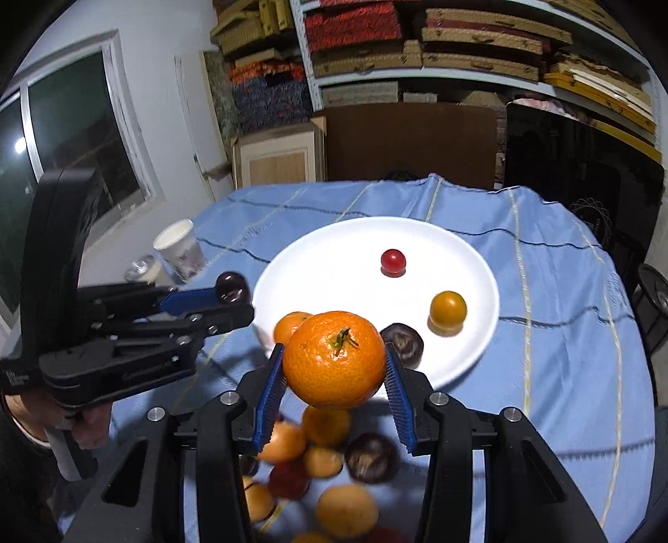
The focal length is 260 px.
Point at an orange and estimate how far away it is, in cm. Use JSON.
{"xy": [335, 355], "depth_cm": 9.9}
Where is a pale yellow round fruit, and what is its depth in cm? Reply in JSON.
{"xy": [344, 506], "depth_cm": 11.7}
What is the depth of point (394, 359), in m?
0.104
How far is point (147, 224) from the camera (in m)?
1.096
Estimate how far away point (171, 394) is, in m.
0.226
